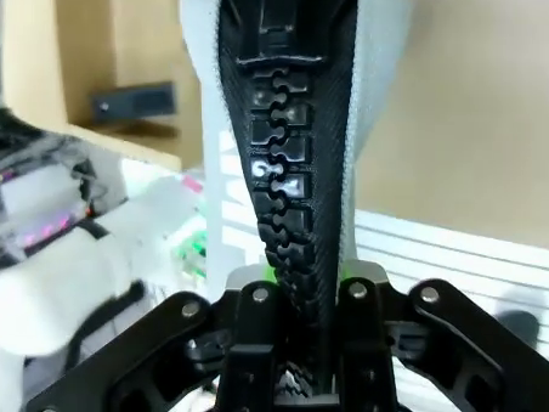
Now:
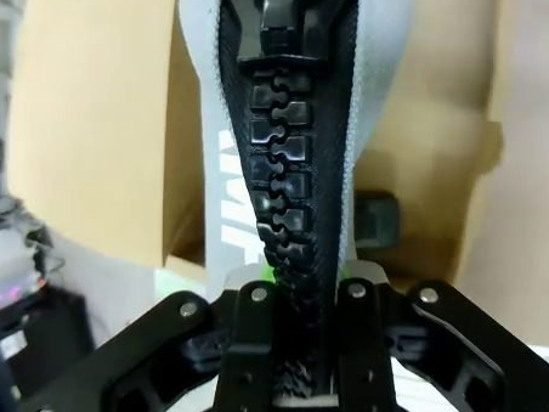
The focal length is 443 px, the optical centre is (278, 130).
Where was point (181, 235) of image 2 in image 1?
[78, 115]
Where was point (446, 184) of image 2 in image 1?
hidden
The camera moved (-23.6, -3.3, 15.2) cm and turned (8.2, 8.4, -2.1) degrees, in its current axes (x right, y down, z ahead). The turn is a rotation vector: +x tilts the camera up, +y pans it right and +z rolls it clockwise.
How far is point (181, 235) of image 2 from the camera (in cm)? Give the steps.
Same point in image 1: (78, 115)
Lens distortion: too large to triangulate
Estimated depth ≈ 29.0 cm
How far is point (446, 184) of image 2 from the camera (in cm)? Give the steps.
Same point in image 1: hidden, so can't triangulate
Estimated depth ≈ 28.2 cm
